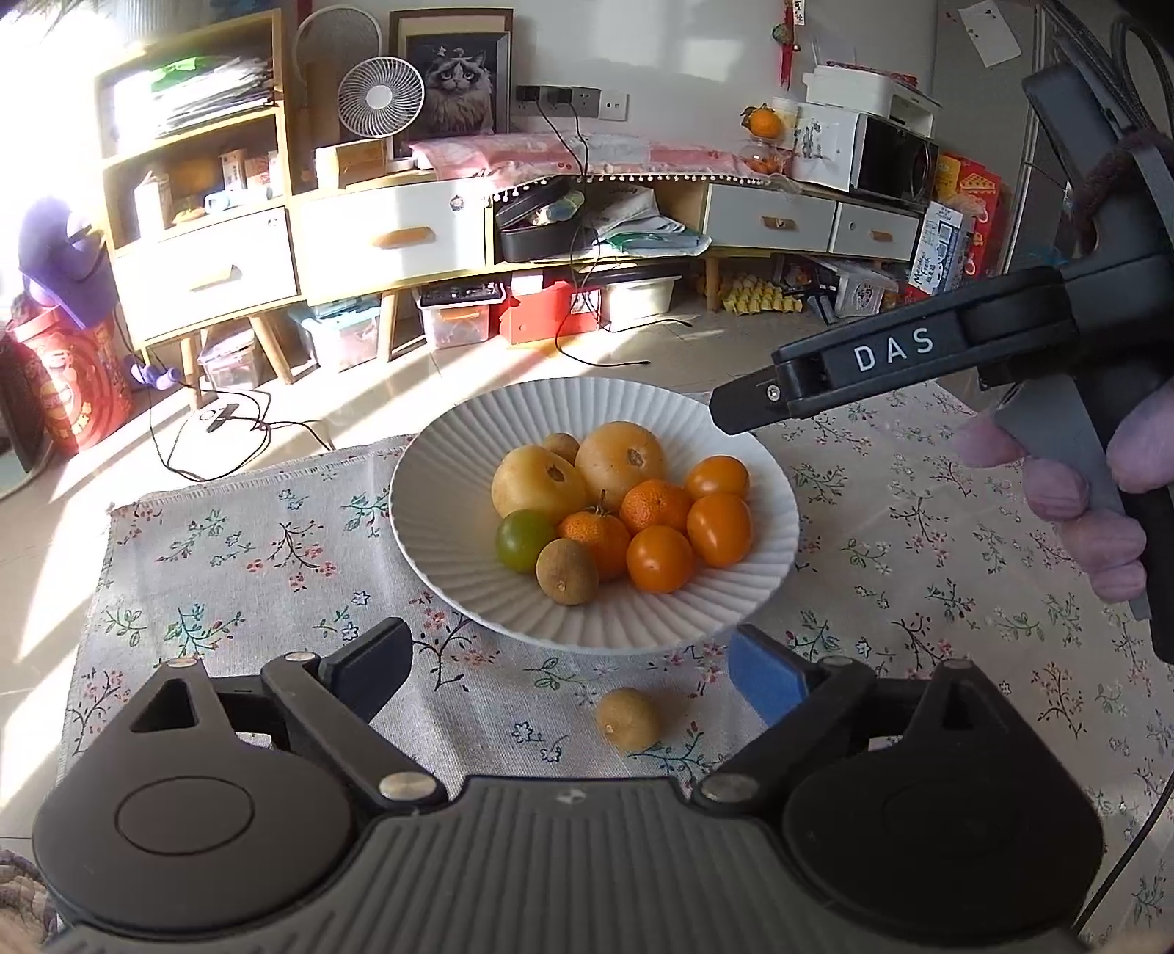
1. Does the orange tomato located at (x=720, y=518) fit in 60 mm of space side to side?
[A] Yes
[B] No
A
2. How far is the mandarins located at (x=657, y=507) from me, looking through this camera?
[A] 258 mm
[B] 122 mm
A
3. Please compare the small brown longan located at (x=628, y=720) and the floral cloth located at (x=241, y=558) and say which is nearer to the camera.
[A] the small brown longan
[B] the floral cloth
A
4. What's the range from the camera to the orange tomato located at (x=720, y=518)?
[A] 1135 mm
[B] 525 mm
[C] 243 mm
C
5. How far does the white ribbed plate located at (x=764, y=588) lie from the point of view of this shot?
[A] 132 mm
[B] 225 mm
B
